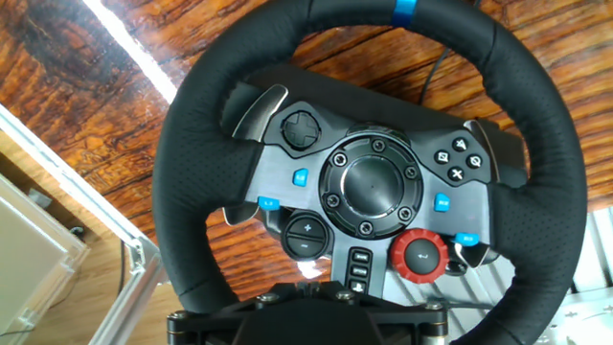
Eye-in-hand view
1. I want to know how far the point at (74,327) is from the camera. Answer in mm. Leave out the unit.
2570
2. I want to know how far the point at (18,254) is from the camera. Answer in mm. Leave out the unit.
1859
3. More than 640 millimetres between the camera and the point at (348,161)? True or false?
False.
4. the point at (370,254) further than 100 millimetres from cam
True or false?
True.
